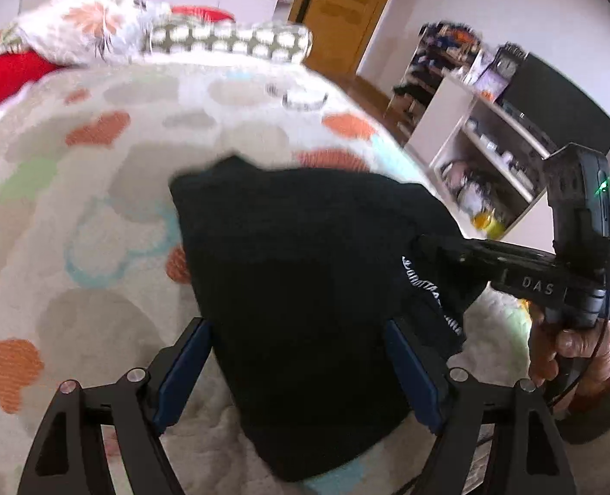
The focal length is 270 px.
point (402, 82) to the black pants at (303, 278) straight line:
229.6 centimetres
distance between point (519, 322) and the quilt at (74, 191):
47.4 centimetres
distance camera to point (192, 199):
16.8 centimetres
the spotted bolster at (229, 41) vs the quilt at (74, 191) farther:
the spotted bolster
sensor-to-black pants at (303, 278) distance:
13.3 centimetres
